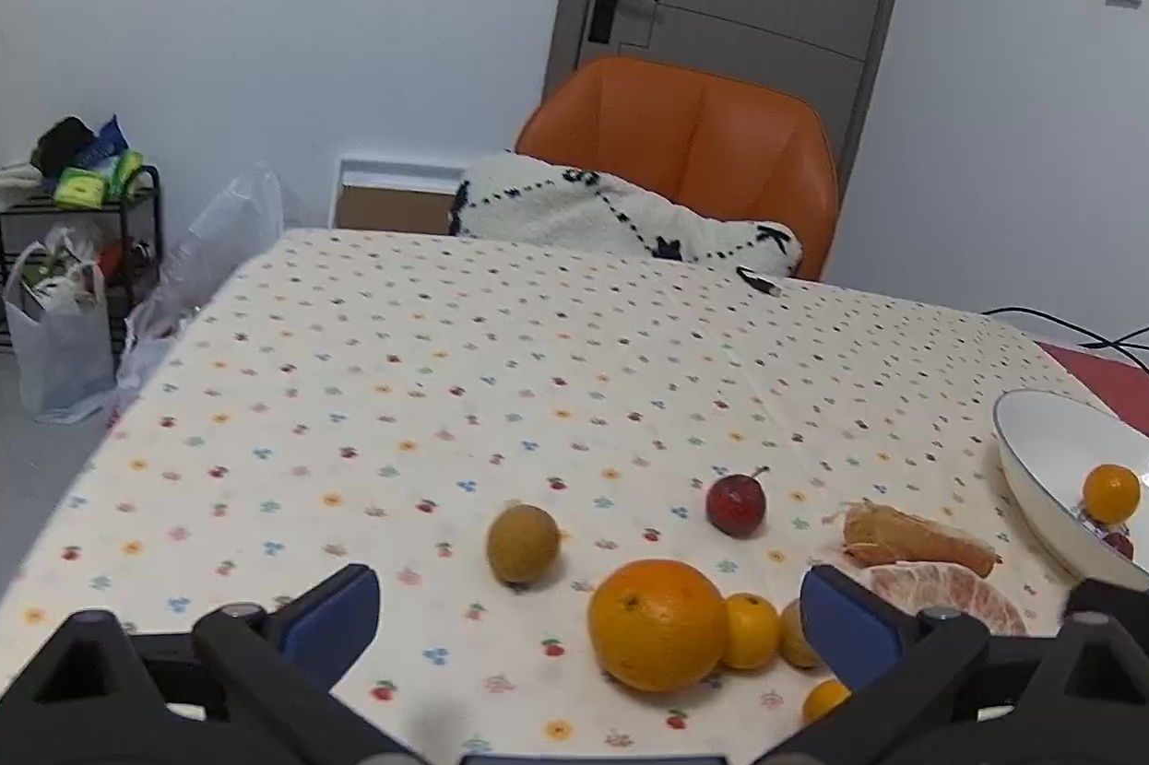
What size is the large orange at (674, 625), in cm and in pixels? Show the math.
Physical size ≈ 4.2 cm
Endpoints: (588, 625), (728, 625)
Size in pixels = 728 - 588 = 140 px
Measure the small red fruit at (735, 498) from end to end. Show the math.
Physical size ≈ 2.6 cm
Endpoints: (735, 536), (736, 474)
Size in pixels = √((736 - 735)² + (536 - 474)²) = 62 px
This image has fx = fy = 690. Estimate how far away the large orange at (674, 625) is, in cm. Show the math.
Depth = focal length × physical size / size in pixels = 690 × 4.2 / 140 = 20.7 cm
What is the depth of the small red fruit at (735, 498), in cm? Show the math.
Depth = focal length × physical size / size in pixels = 690 × 2.6 / 62 = 28.9 cm
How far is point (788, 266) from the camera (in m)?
0.90
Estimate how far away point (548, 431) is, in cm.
32.3
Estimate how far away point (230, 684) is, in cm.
7.2
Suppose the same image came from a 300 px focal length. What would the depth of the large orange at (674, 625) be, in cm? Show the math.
Depth = focal length × physical size / size in pixels = 300 × 4.2 / 140 = 9.0 cm
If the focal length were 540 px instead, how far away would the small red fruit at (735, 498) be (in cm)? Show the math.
Depth = focal length × physical size / size in pixels = 540 × 2.6 / 62 = 22.6 cm
